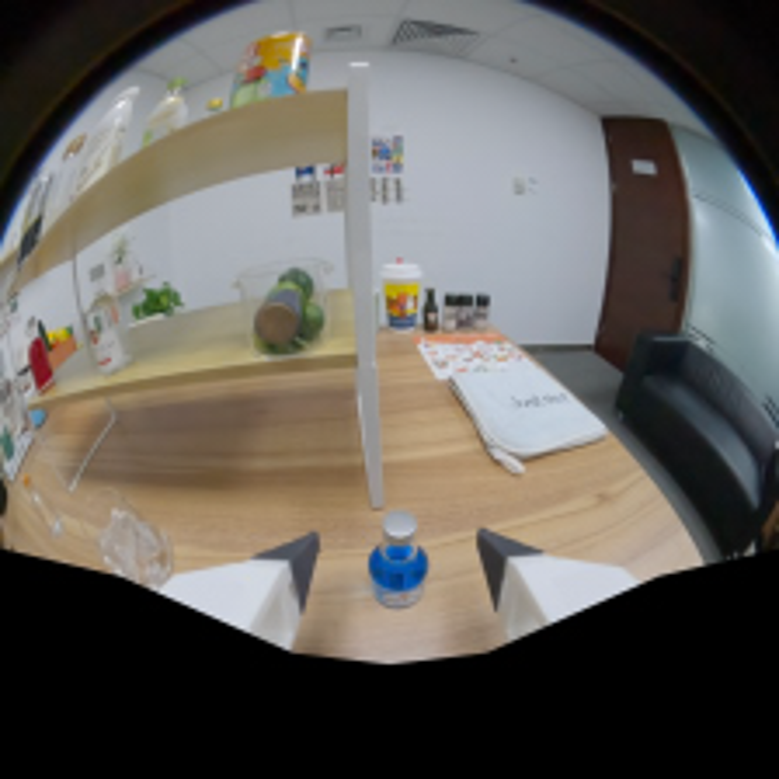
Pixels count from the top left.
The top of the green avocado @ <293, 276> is 21.2 cm above the table.
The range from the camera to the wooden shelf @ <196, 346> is 21.5 cm.
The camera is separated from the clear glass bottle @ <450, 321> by 66.1 cm.
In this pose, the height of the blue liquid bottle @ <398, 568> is 10.0 cm.
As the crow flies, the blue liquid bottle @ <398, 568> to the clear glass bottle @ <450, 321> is 58.0 cm.
